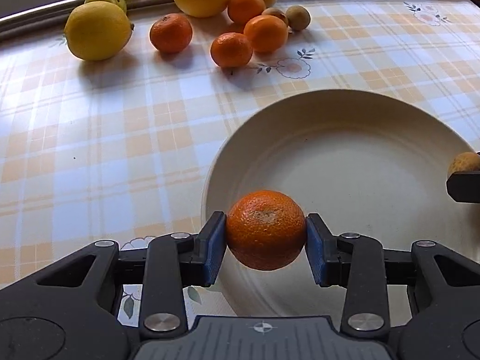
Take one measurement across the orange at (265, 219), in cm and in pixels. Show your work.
Actual size ~ 3.4 cm
Opposite edges: (265, 190), (265, 270)
Size in the image = 270 - 190 = 80 px
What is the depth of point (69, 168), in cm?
21.7
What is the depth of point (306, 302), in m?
0.17
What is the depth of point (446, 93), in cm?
30.3
